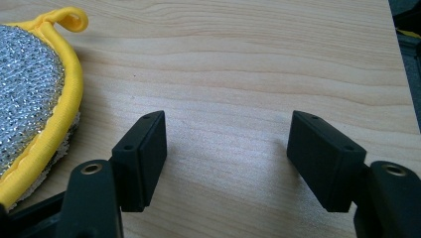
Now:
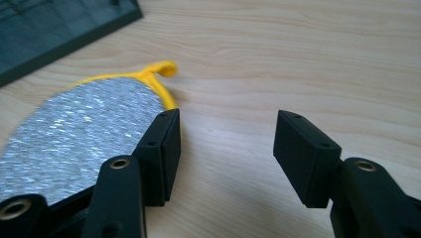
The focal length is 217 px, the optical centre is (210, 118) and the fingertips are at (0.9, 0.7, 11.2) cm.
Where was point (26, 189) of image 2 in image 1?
out of view
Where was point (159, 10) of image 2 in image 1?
out of view
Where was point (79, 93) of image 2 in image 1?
out of view
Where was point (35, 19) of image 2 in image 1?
out of view
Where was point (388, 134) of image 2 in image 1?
[339, 93]
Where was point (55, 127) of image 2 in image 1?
out of view
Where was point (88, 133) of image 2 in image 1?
out of view
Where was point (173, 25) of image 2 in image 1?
out of view
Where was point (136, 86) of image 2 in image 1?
[22, 39]
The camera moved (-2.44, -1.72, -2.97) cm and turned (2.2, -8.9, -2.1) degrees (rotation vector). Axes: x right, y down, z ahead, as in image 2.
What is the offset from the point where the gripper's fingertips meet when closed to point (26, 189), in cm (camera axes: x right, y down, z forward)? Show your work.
Same point in image 1: out of view, so can't triangulate
Depth ≈ 11.9 cm
Right of the camera ≈ -10.2 cm
Down from the camera ≈ 4.0 cm
From the fingertips = (right, down, depth) − fingertips = (-10.2, 4.0, 11.9) − (0.9, 0.7, 11.2) = (-11.1, 3.3, 0.7) cm
Between the fingers? no
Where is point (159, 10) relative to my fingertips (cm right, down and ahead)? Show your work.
Same point in image 1: out of view, so can't triangulate
Depth ≈ 25.1 cm
Right of the camera ≈ -5.9 cm
Down from the camera ≈ -12.7 cm
From the fingertips = (right, down, depth) − fingertips = (-5.9, -12.7, 25.1) − (0.9, 0.7, 11.2) = (-6.8, -13.4, 13.9) cm
Between the fingers? no
